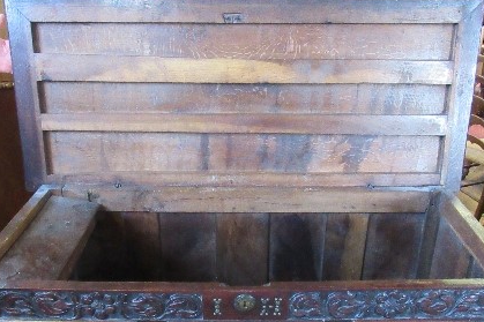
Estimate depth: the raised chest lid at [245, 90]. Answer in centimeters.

215.2

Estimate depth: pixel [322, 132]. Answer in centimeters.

217.7

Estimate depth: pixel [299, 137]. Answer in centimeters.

220.0

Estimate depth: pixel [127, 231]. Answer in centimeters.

233.8

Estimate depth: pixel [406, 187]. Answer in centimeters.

224.2

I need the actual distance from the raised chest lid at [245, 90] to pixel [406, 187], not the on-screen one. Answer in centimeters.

54.8

